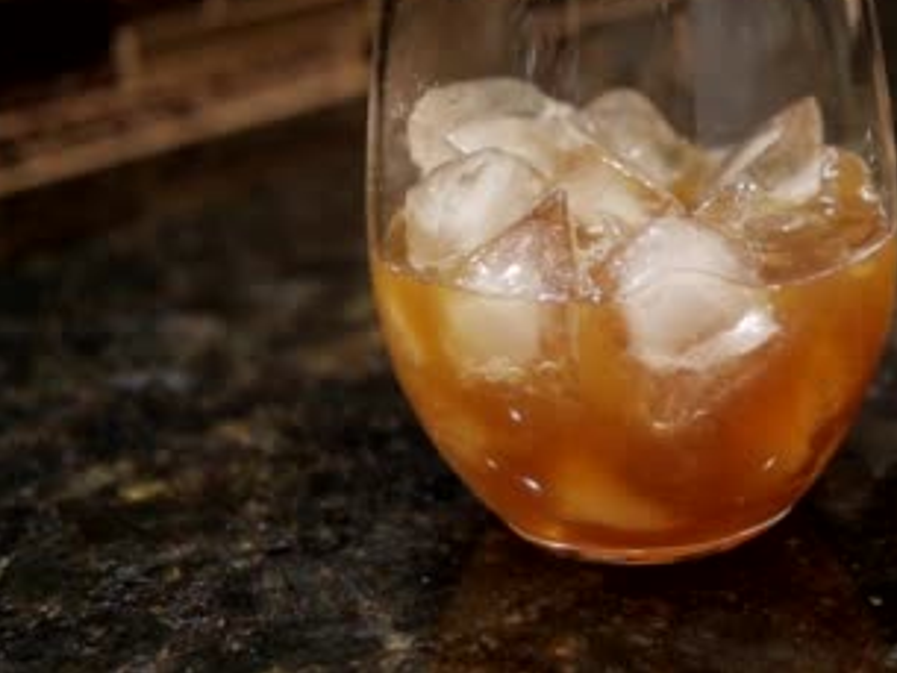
how long is the glass base actually, not in the image
Give it in mm. Number only.
Answer: 46
Tell me the distance between the camera and the stemless wine glass. Give it in mm. Number only.
Answer: 485
Looking at this photo, what's the depth of the glass base? Give it in mm. Number only.
Answer: 483
